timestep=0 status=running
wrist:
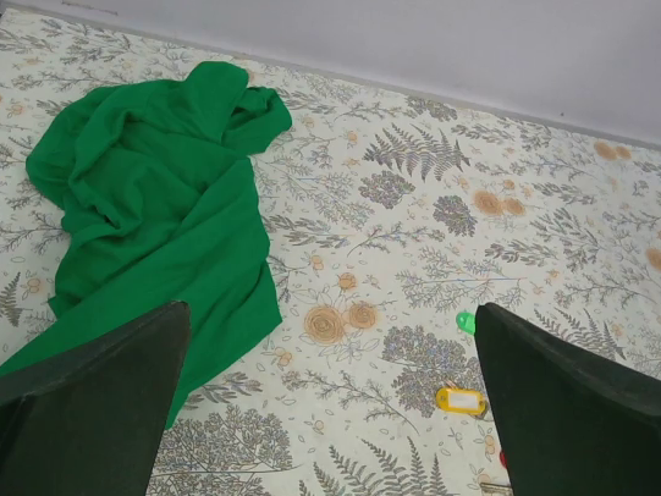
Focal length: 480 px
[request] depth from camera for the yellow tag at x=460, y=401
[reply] Around 44.1cm.
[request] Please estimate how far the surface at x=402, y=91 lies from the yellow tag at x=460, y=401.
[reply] Around 43.9cm.
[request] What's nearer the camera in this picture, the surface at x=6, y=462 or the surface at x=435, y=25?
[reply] The surface at x=6, y=462.
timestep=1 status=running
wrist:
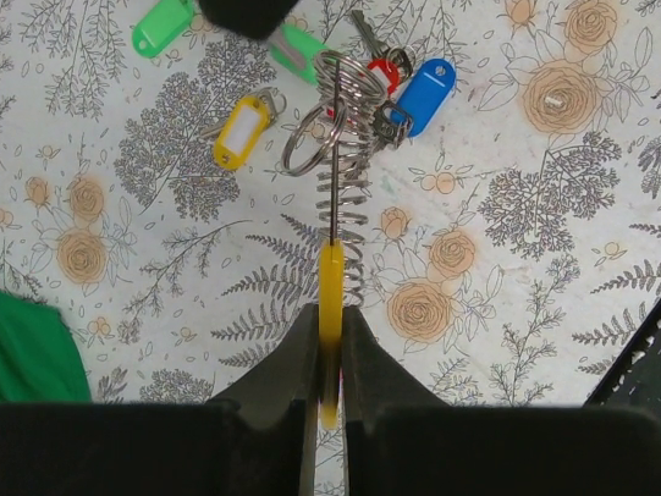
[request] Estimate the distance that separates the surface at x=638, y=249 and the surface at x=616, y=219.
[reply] Around 2.1cm.
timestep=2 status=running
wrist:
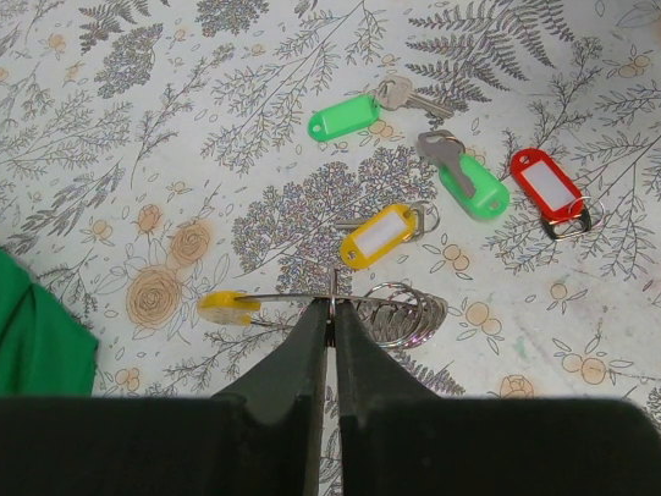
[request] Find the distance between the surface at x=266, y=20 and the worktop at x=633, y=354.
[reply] Around 32.1cm.
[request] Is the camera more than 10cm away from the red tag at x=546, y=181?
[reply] Yep.
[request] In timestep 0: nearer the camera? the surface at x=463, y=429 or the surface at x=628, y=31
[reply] The surface at x=463, y=429.
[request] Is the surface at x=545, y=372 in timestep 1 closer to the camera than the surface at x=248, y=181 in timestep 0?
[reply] Yep.
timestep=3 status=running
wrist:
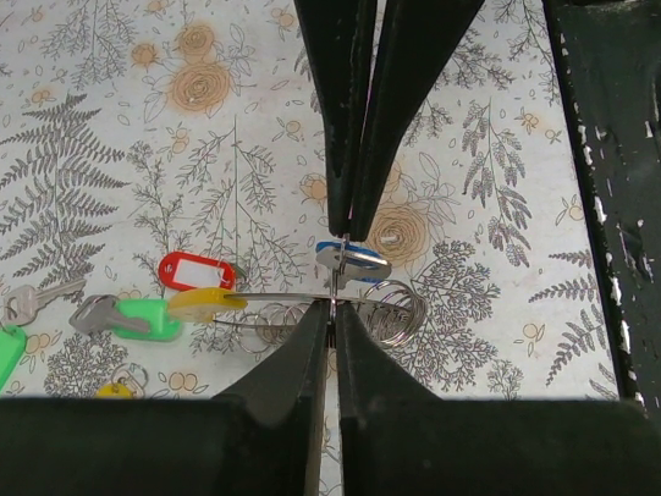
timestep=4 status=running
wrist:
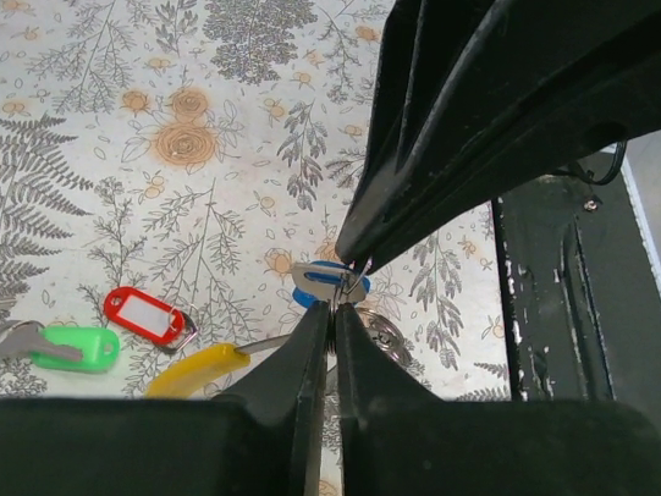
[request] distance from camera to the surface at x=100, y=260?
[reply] Around 28.9cm.
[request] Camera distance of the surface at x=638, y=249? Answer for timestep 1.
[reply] Around 26.4cm.
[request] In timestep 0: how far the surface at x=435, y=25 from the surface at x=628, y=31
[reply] Around 26.8cm.
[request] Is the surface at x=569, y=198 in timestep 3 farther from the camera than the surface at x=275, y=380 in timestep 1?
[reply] Yep.
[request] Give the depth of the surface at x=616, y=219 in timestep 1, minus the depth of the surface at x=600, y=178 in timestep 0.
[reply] -43.5cm.
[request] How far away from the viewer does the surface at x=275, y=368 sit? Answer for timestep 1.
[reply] Around 9.2cm.
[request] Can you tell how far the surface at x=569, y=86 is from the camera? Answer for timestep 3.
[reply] Around 28.6cm.
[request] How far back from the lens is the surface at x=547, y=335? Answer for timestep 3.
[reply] Around 24.2cm.
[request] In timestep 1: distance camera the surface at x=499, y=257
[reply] Around 27.9cm.
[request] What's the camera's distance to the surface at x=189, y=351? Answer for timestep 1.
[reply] Around 32.8cm.
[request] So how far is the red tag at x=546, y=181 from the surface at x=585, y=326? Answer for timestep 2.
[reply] Around 8.0cm.
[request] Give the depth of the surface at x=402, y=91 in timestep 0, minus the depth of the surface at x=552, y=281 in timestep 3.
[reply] 42.9cm.
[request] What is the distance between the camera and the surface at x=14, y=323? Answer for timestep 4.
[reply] Around 26.0cm.
